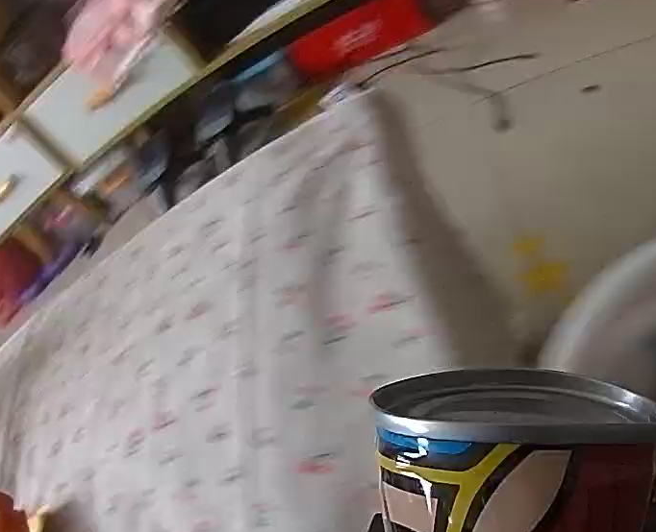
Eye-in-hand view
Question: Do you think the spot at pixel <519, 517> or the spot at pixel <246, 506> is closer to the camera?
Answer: the spot at pixel <519, 517>

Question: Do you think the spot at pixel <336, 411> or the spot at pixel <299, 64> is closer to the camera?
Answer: the spot at pixel <336, 411>

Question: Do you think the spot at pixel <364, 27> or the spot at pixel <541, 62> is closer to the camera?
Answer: the spot at pixel <541, 62>

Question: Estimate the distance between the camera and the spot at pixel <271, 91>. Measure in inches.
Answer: 49.3 inches

